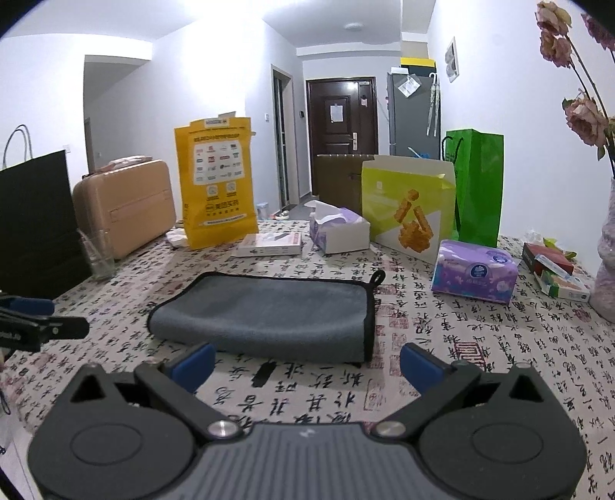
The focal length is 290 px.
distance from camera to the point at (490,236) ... 51cm
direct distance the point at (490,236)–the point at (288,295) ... 44cm
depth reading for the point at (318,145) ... 457cm
